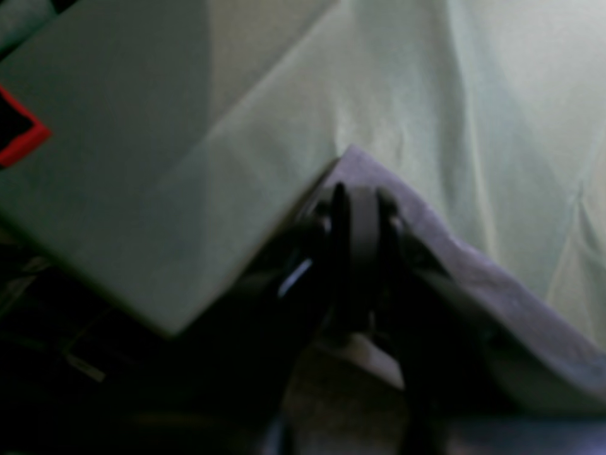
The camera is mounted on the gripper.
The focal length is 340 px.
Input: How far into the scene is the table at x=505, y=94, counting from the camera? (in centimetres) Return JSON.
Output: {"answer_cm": 25.7}
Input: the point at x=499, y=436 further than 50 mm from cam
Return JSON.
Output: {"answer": false}
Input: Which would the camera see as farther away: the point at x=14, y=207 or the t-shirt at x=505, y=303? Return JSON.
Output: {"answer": "t-shirt at x=505, y=303"}
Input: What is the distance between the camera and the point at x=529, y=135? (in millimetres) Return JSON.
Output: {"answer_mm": 252}
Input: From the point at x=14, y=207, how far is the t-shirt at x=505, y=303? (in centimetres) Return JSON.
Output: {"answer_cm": 29.0}
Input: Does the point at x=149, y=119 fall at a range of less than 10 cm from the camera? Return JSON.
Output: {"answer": false}
